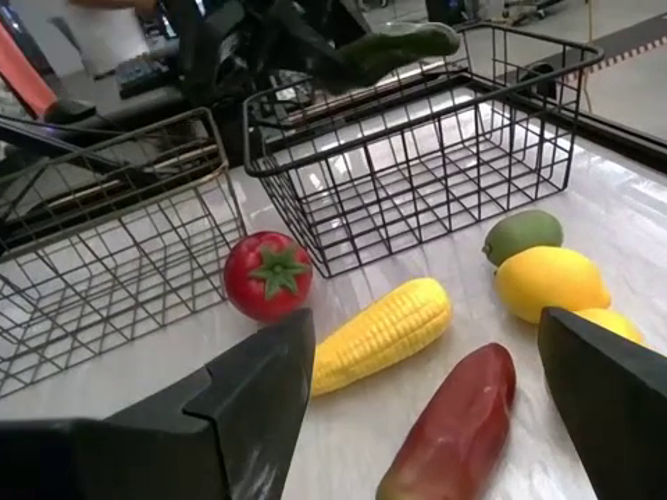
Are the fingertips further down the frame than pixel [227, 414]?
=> no
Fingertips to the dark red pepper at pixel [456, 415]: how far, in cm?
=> 13.9
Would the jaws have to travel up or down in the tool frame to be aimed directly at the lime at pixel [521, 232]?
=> down
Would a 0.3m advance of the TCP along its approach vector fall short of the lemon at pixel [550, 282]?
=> no
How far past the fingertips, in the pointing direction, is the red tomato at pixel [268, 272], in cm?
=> 21.8
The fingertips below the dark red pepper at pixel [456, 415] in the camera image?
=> no
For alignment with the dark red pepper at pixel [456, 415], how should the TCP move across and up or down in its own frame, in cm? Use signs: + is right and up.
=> 2.6, -10.2
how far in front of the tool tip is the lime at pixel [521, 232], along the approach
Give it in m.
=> 0.220
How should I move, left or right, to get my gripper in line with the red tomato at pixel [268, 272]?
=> left
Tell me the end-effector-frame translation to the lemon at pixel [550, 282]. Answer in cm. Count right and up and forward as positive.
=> 9.2, -5.9, 15.9
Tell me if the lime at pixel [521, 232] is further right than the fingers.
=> yes
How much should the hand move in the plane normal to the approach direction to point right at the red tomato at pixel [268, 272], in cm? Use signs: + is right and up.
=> -9.8, -7.7
